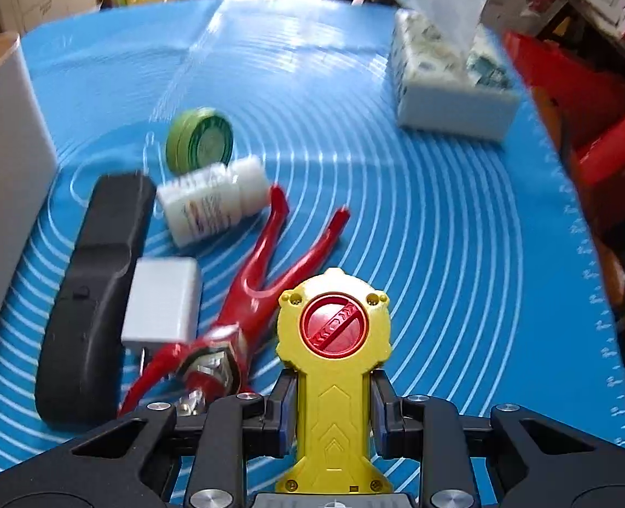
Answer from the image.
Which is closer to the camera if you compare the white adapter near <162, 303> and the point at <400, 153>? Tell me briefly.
The white adapter near <162, 303> is closer to the camera.

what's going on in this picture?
a black gripper is at a yellow object with a red round piece on it, over a blue mat with white curved lines where a few small items and a tissue pack are lying.

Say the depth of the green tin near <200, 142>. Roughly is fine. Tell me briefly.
The camera is 0.24m from the green tin near <200, 142>.

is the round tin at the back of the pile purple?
no, it's green

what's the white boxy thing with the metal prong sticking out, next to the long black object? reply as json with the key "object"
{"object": "power adapter"}

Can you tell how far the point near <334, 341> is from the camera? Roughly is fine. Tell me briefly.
The camera is 0.12m from the point near <334, 341>.

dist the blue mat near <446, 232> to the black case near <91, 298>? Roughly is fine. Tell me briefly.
Just about 0.22m.

